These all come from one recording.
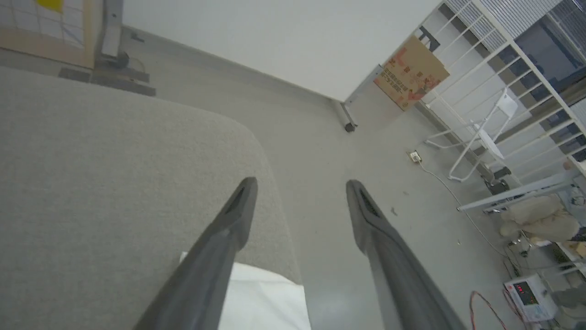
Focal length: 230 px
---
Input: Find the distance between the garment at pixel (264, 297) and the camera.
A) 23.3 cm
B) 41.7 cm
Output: A
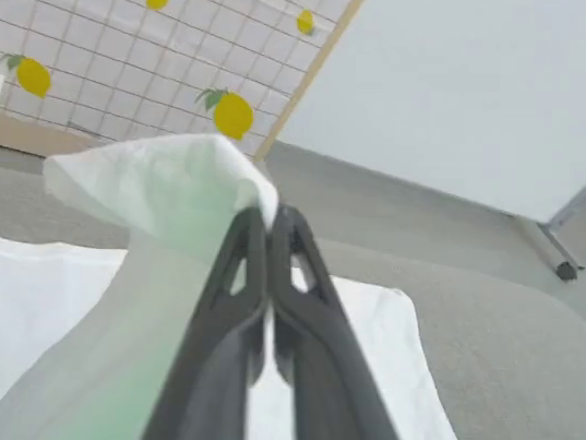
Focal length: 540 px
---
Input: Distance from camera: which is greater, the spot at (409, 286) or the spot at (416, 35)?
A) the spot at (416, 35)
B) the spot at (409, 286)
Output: A
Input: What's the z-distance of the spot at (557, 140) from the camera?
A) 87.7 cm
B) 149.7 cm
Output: B
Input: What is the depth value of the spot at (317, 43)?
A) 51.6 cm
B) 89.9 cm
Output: B
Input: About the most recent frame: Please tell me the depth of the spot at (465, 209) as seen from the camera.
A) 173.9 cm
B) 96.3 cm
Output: A
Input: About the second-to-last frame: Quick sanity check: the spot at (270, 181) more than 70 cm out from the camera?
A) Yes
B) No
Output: B
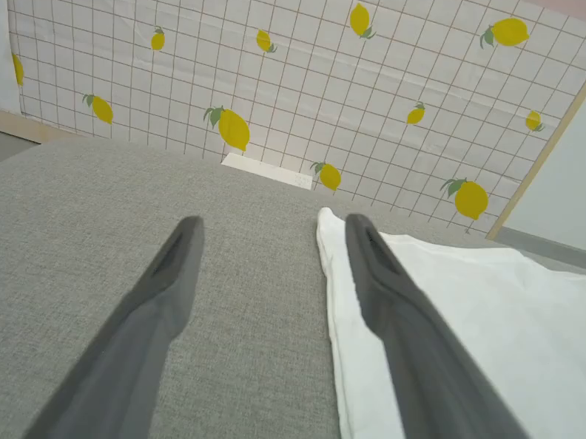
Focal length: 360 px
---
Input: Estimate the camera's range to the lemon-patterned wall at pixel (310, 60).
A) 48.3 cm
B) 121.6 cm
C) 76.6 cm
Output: C
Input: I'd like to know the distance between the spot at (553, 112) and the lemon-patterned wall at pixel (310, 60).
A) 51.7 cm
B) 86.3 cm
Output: A
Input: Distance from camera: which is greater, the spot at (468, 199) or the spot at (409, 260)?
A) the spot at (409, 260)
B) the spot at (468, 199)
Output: B
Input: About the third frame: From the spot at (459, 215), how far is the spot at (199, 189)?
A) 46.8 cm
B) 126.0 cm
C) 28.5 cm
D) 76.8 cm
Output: D
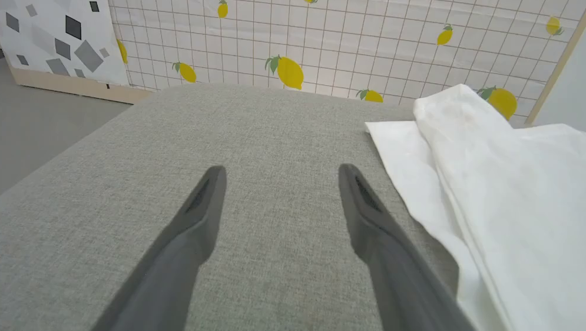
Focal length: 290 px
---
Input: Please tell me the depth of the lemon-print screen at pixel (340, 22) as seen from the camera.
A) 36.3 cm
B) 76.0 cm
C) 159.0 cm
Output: B
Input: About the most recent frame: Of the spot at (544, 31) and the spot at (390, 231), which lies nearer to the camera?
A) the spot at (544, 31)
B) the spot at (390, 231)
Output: B
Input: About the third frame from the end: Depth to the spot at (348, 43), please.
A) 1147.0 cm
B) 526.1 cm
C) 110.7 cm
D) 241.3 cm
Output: C
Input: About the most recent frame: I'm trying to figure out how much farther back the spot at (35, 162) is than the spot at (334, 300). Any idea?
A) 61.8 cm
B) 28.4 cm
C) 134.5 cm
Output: A
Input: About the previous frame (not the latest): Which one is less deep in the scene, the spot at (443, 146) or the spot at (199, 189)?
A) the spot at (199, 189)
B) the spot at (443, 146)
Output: A
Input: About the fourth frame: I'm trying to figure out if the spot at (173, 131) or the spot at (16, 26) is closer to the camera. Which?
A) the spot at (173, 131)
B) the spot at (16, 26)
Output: A
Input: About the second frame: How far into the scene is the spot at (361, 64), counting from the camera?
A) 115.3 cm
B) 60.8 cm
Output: A
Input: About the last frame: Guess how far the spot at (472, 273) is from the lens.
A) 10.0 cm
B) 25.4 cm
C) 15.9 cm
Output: C
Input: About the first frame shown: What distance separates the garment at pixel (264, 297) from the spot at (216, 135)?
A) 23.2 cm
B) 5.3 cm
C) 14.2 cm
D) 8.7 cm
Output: A
